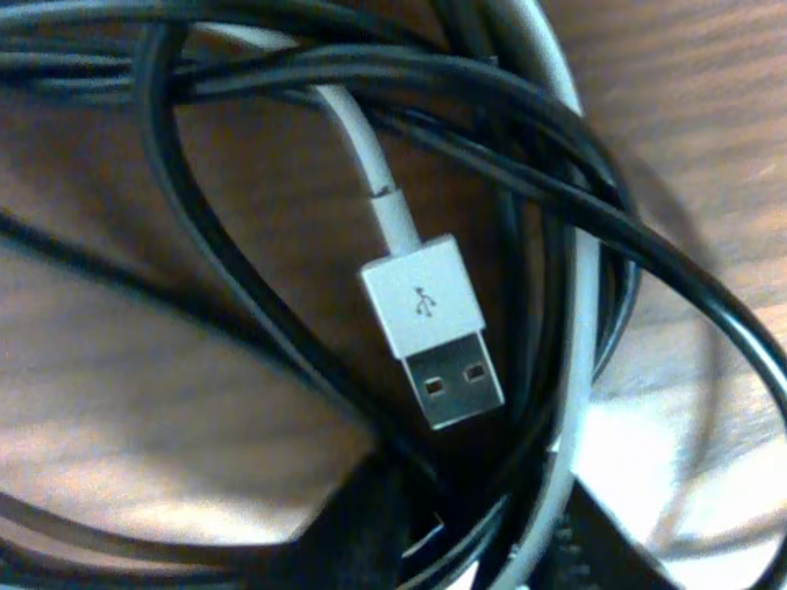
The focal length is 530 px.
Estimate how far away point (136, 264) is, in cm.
8.2
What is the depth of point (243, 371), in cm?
8.8
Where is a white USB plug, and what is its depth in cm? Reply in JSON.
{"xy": [417, 281], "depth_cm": 7.3}
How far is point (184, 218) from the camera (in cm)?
7.4
